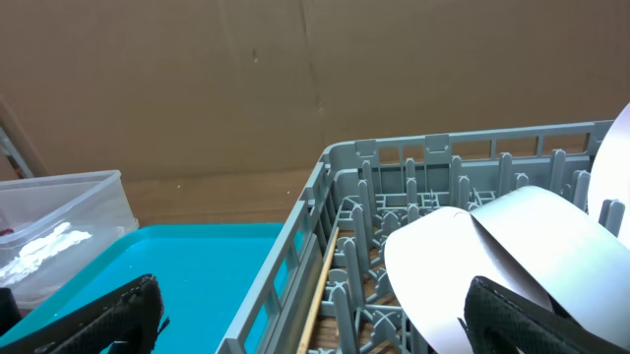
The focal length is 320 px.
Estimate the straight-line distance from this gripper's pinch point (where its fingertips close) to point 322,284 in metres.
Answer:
0.249

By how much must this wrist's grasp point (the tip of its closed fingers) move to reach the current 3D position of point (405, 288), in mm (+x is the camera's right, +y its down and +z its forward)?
(57, 34, 100)

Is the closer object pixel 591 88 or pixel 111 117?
pixel 591 88

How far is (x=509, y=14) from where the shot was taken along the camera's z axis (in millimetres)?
467

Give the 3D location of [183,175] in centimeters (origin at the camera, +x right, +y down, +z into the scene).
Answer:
(-29.9, 0.0, 74.2)

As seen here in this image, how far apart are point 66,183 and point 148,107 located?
0.222 m

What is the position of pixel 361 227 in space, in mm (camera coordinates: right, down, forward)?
(50, 52, 319)

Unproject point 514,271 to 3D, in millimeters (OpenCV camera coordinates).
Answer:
(119, 57, 186)

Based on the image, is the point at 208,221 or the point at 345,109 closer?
the point at 208,221

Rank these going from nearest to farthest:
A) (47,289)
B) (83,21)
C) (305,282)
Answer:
(305,282)
(47,289)
(83,21)

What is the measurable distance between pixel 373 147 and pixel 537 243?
276 mm

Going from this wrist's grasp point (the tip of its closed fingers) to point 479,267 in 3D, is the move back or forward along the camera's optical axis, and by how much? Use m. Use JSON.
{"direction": "forward", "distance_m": 0.097}

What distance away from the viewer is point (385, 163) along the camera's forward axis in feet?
1.470

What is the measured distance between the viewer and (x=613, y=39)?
45.5cm

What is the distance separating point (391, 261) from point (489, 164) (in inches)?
10.63

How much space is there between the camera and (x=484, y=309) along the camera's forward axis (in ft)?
0.280

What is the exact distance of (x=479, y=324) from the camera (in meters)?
0.087

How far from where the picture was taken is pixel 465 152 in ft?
1.383

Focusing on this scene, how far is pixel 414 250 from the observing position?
0.213 m

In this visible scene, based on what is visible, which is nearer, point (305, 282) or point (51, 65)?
point (305, 282)

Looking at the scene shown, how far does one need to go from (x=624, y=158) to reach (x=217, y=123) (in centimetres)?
61.5

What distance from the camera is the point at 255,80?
59.9 centimetres

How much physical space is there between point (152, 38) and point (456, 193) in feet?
1.977

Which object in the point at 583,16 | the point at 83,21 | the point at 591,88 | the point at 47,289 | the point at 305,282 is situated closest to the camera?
the point at 305,282

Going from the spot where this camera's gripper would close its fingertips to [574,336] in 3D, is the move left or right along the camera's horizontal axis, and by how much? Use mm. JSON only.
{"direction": "right", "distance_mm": 50}

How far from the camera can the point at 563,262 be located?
6.77 inches

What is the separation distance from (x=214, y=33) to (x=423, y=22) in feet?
1.187
